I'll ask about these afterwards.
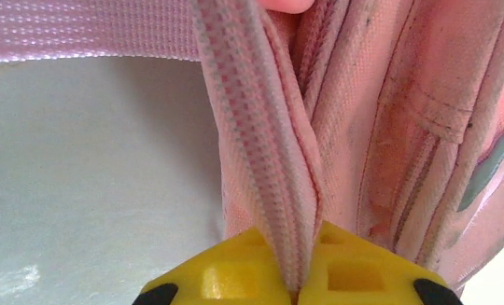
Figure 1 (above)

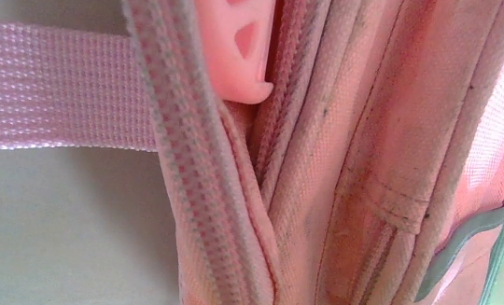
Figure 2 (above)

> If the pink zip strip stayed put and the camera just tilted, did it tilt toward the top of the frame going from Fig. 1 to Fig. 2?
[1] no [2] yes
2
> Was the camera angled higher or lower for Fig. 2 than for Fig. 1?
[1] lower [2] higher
2
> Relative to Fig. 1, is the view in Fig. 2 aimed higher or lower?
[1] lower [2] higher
2
